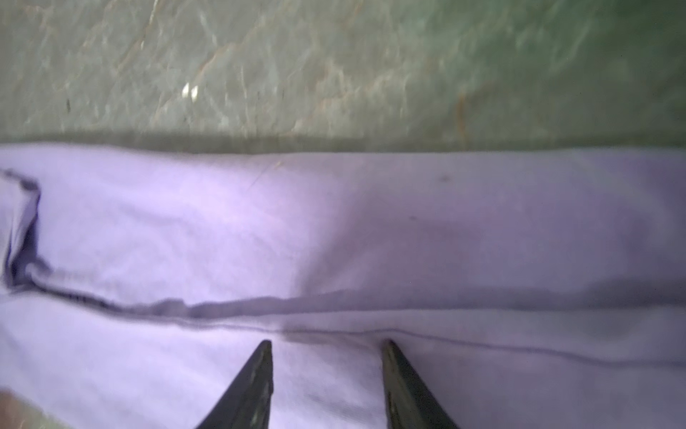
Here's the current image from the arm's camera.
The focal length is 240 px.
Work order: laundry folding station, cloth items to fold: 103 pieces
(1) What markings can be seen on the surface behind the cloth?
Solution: It has faint brownish streaks and a few small pale specks.
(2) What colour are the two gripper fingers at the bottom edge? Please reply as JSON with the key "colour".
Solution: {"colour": "black"}
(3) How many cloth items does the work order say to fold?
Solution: 103 pieces
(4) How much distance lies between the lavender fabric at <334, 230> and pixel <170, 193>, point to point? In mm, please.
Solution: About 99 mm.
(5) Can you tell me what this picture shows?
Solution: A gripper's two dark fingers are over a folded or creased piece of light purple fabric lying on a greyish-green surface.
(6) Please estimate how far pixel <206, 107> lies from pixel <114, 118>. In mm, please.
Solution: About 85 mm.
